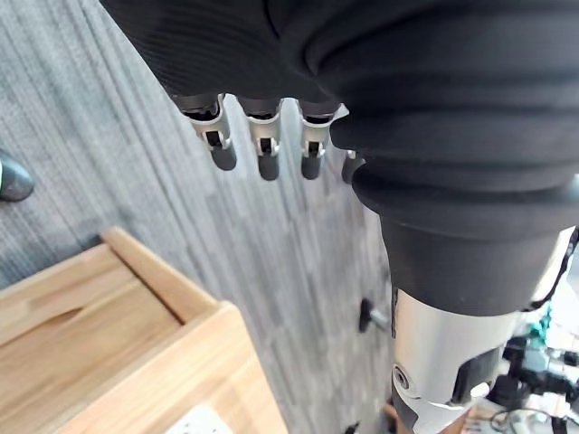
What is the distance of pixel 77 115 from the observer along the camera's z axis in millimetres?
498

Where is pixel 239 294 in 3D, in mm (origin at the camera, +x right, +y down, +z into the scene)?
(-187, 221, 884)

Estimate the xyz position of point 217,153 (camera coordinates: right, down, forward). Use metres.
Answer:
(-0.051, -0.047, 0.174)

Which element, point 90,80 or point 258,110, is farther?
point 90,80

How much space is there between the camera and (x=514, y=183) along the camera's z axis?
0.047m

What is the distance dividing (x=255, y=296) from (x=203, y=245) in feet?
0.935

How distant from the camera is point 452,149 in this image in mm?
48

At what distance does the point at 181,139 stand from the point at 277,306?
2.173 feet

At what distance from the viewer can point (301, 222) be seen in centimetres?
102.5

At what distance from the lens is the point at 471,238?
55mm

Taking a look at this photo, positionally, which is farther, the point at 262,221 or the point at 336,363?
the point at 336,363

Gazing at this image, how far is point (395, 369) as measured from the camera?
0.109 metres

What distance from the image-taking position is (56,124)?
480 mm

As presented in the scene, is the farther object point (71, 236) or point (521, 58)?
point (71, 236)

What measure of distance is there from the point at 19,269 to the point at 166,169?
1.062 feet

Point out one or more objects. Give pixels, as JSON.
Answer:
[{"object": "stand", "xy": [118, 335]}]

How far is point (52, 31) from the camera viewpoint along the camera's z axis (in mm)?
447
